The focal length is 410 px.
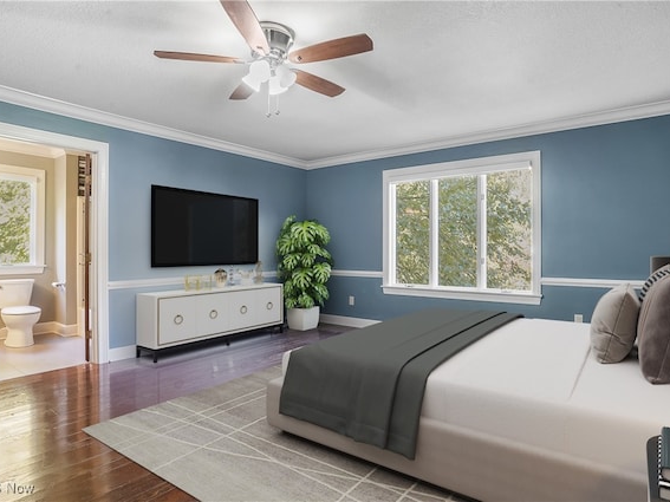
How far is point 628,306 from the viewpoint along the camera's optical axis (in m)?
2.03

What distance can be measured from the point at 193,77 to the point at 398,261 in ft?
11.5

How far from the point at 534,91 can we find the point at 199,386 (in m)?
3.81

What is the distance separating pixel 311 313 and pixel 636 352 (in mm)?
4250

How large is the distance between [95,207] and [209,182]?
54.8 inches

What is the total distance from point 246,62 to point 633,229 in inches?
154

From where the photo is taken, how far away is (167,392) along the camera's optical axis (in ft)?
10.9

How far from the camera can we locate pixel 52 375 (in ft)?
12.6

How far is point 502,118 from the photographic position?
4272mm

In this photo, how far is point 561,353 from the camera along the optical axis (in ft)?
7.35

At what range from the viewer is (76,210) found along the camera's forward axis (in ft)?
18.9

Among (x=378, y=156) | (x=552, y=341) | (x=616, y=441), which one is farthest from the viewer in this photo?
(x=378, y=156)

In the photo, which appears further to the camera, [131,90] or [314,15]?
[131,90]

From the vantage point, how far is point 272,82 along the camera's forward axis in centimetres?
281

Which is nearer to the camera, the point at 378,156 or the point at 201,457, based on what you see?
the point at 201,457

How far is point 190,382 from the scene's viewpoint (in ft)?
11.8

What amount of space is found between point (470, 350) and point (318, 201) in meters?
4.46

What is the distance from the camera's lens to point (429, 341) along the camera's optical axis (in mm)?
2471

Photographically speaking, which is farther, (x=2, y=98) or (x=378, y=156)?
(x=378, y=156)

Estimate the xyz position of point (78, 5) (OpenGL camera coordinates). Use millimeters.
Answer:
(-1428, 1371, -2336)

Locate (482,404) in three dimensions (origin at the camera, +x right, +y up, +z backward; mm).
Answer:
(654, -679, -1801)

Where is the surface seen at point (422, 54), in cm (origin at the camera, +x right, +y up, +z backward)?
(61, 137, -286)

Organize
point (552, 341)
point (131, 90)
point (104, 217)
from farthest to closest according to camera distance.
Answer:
point (104, 217) > point (131, 90) > point (552, 341)
